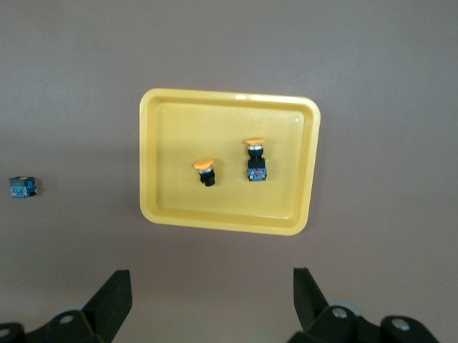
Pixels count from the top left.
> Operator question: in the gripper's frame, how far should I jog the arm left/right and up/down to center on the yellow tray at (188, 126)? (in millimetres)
68 left / 105 up
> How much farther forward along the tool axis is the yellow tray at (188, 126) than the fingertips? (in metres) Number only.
0.395
